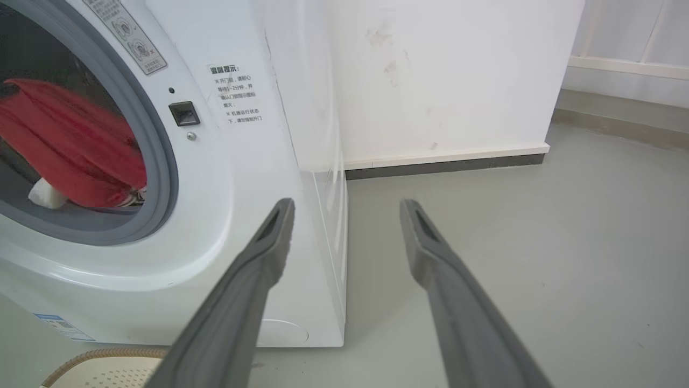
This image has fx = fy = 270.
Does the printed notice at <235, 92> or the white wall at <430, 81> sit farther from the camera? white wall
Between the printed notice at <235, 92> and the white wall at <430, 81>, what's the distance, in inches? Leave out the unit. 28.0
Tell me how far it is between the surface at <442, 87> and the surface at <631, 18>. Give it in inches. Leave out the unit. 37.5
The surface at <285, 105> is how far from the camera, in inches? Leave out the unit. 9.4
